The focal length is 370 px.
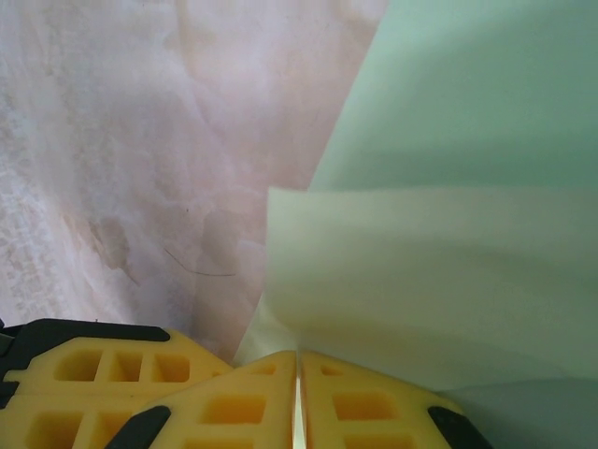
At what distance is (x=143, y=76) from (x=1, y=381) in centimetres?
8.6

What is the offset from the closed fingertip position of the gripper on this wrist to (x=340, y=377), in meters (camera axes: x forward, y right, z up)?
(-0.019, 0.008, 0.005)

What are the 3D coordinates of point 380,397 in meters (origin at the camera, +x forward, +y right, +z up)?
(0.069, 0.015, -0.032)

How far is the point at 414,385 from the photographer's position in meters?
0.07

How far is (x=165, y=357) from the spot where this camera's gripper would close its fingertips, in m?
0.04

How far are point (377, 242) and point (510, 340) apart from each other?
27 mm

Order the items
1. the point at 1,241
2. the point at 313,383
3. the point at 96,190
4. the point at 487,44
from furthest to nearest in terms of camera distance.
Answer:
the point at 1,241
the point at 96,190
the point at 313,383
the point at 487,44

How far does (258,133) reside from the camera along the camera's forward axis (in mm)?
82

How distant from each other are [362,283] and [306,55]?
45 mm

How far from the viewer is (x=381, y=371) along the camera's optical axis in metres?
0.08

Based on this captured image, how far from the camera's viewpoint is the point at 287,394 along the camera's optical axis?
0.223ft

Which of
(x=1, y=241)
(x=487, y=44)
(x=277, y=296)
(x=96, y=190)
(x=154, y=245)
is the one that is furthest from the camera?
(x=1, y=241)

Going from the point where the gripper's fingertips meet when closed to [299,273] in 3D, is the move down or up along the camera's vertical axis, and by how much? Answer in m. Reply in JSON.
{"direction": "up", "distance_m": 0.025}

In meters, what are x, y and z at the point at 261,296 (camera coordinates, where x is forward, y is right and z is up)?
(0.098, -0.010, -0.018)

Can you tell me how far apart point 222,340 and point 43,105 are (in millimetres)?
140

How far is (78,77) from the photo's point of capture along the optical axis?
134 mm

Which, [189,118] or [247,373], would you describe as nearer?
[247,373]

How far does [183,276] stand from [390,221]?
8.1 cm

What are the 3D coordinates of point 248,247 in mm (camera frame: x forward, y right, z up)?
(96, -13, -5)

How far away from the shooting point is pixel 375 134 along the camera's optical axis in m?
0.06

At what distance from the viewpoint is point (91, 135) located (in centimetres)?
14.1

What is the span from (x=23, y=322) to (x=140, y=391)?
0.39 m

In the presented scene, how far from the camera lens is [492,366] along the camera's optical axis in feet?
0.20

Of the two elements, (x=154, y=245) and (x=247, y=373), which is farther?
(x=154, y=245)

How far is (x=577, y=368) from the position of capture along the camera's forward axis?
2.08 inches

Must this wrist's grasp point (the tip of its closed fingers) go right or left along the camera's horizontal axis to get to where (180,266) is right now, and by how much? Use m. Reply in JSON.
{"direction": "left", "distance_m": 0.040}
